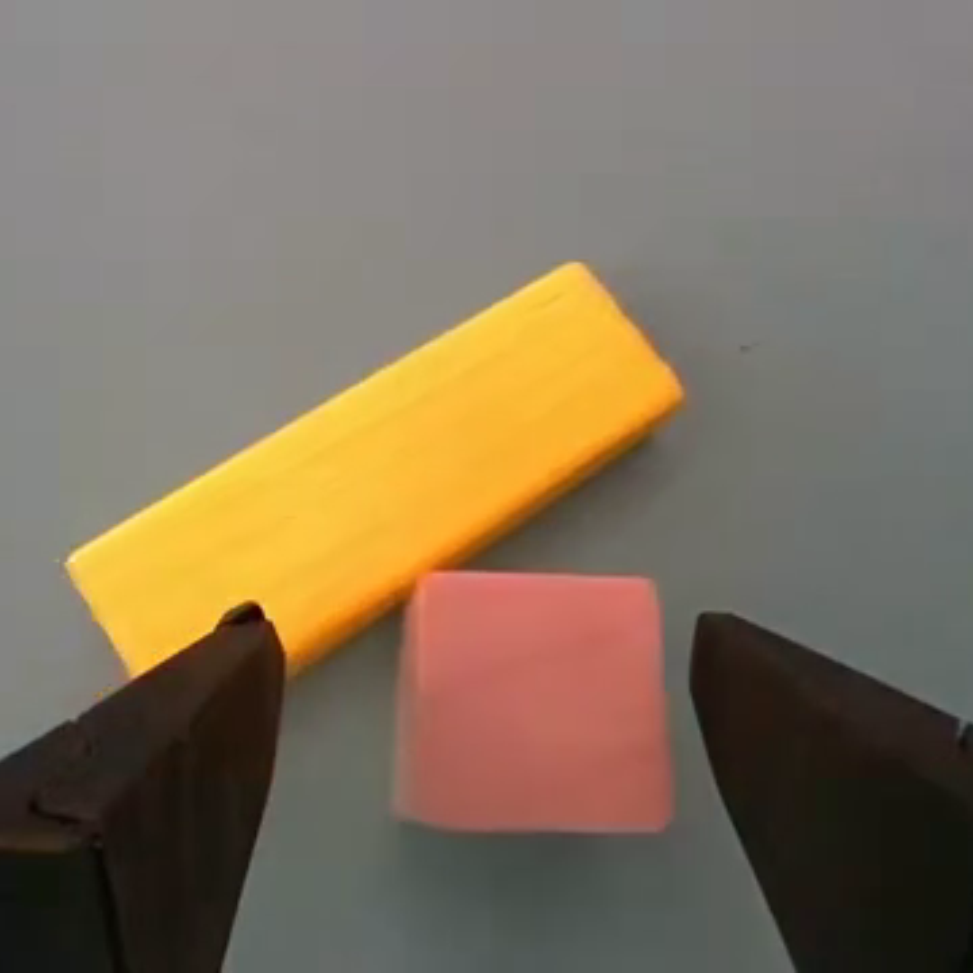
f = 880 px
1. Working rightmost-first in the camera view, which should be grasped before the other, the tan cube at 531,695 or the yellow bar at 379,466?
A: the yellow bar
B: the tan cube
B
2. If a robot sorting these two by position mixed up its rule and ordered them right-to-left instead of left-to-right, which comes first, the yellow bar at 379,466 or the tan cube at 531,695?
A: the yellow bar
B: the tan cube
B
